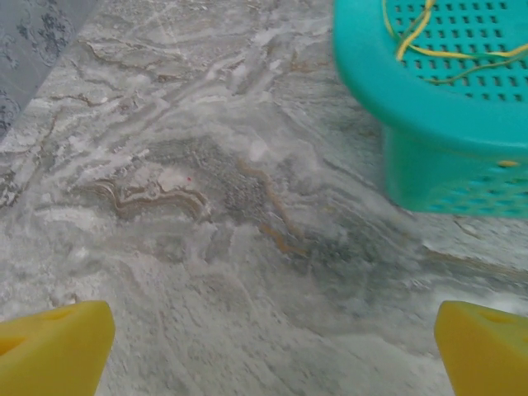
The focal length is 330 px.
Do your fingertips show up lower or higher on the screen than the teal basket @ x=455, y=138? lower
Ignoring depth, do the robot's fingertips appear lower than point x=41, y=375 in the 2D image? no
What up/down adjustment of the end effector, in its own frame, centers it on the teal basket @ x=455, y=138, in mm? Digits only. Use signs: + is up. 55
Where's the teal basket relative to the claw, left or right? right
